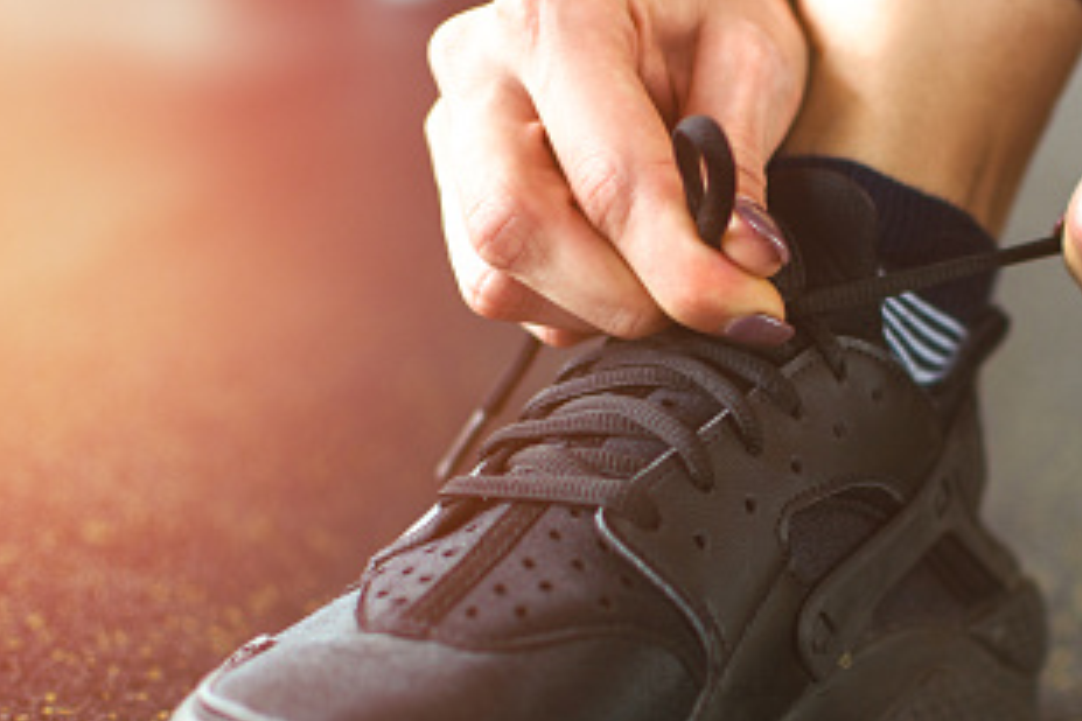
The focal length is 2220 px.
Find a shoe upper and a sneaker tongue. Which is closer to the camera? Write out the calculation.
Shoe upper: at (611, 593), depth ≈ 52.6 cm
Sneaker tongue: at (814, 267), depth ≈ 59.9 cm
Comparison: 52.6 < 59.9
Answer: shoe upper
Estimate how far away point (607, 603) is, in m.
0.524
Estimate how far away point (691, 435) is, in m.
0.554
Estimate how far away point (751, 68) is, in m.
0.621
